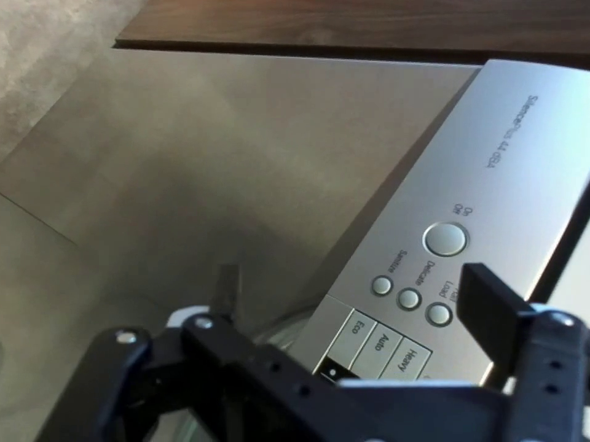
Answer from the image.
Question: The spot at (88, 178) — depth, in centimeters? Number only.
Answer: 50.1

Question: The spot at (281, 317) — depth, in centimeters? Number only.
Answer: 28.9

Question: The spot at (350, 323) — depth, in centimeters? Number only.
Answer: 24.8

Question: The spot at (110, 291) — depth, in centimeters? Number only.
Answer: 37.7

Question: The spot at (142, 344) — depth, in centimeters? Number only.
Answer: 10.5

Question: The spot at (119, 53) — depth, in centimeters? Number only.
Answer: 67.2

